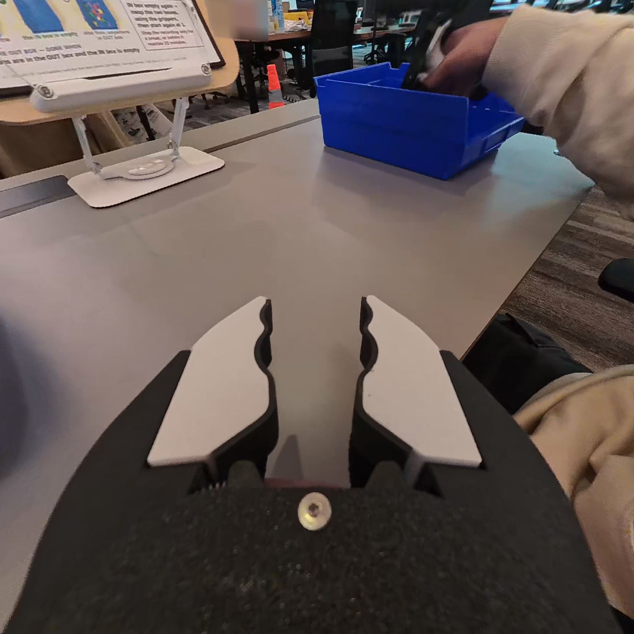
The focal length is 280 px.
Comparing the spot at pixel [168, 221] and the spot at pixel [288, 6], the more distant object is the spot at pixel [288, 6].
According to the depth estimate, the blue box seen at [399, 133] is 42.1 cm from the camera.
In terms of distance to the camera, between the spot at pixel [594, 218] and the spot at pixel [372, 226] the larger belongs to the spot at pixel [594, 218].
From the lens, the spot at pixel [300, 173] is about 46.4 cm away.
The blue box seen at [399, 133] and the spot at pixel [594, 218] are 200.8 cm apart.
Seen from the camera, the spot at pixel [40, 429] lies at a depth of 18.6 cm.
